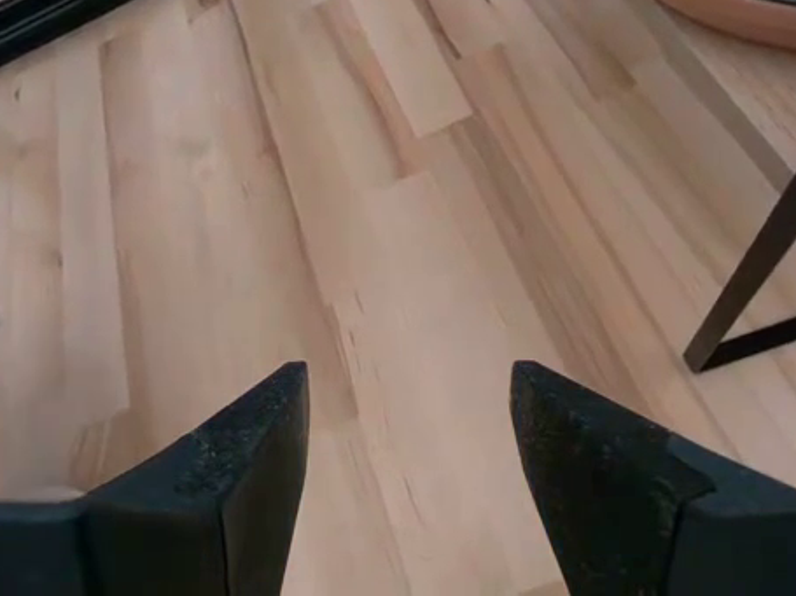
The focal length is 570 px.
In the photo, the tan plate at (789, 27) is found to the right of the gripper.
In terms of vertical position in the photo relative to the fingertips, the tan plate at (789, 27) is further up.
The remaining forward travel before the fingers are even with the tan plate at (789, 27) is 7.6 cm.
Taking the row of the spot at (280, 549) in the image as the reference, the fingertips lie above it.
